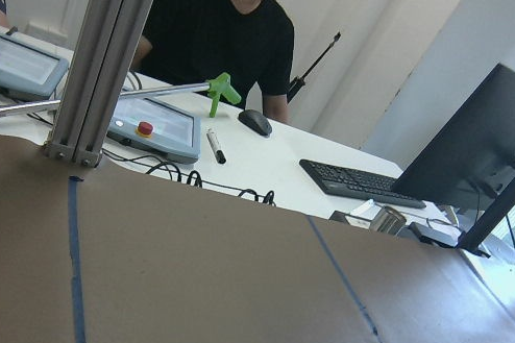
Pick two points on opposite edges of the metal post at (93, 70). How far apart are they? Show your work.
Actual size ≈ 6.1 cm
Opposite edges: (71, 63), (123, 81)
Apparent size = √((123 - 71)² + (81 - 63)²) = 55 px
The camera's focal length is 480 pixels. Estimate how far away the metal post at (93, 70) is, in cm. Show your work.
Distance from the camera = focal length × actual size / apparent size = 480 × 6.1 / 55 = 53.2 cm
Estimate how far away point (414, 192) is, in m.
1.07
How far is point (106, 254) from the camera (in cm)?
53.6
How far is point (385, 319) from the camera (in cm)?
69.6
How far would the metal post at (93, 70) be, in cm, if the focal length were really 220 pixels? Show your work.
Distance from the camera = focal length × actual size / apparent size = 220 × 6.1 / 55 = 24.4 cm
